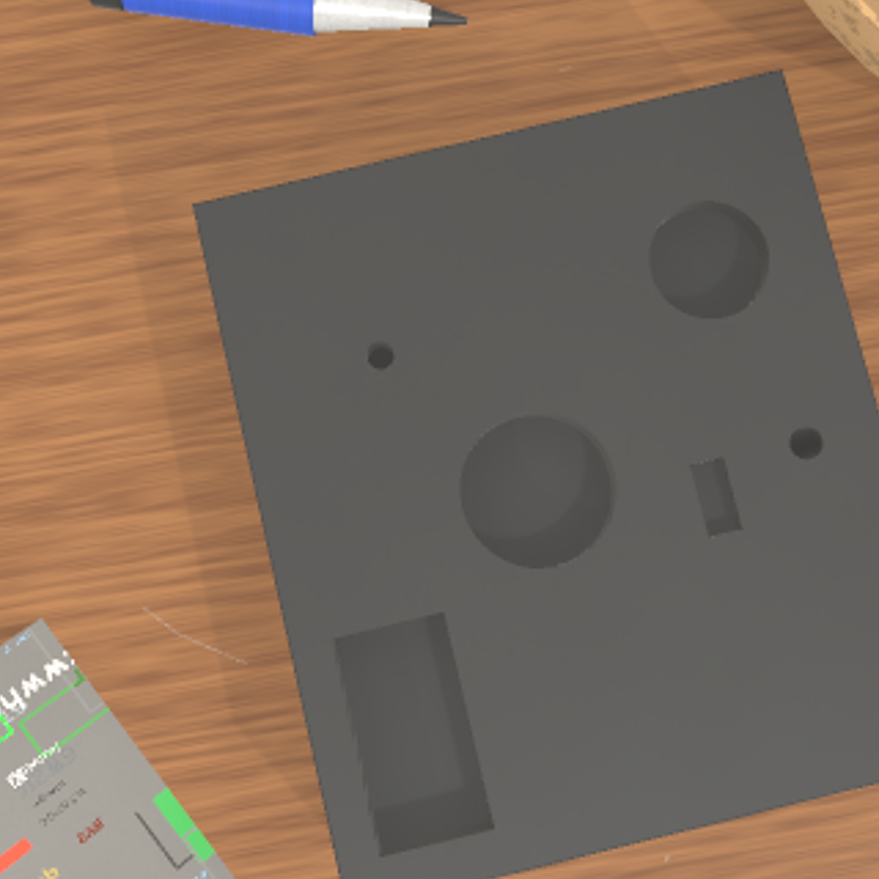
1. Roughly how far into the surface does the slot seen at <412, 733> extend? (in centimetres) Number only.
0.9
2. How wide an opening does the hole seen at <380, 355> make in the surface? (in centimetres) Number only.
0.5
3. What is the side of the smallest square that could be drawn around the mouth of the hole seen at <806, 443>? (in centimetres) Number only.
0.6
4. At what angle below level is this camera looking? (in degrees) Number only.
85
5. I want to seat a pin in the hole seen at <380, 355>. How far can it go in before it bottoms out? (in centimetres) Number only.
0.8
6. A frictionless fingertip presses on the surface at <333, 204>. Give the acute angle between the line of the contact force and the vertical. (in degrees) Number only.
0
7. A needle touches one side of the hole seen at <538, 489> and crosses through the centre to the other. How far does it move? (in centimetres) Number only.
3.0
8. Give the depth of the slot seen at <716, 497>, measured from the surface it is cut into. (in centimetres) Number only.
0.4
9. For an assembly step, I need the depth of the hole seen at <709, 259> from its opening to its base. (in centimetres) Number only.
0.8
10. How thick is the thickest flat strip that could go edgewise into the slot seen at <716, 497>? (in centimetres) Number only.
0.7
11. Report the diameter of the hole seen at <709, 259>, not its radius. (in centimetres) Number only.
2.3
